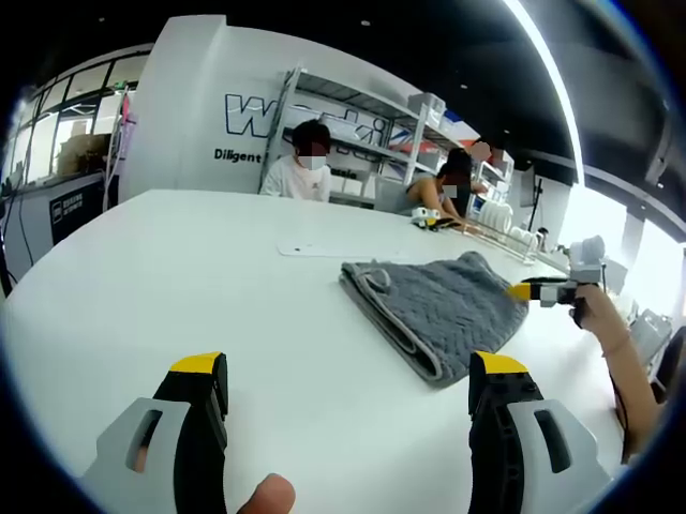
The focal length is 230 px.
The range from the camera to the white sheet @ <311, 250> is 15.5 inches.
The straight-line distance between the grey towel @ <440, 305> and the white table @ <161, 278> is 13.0 inches.
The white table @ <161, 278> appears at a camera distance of 7.8 inches.
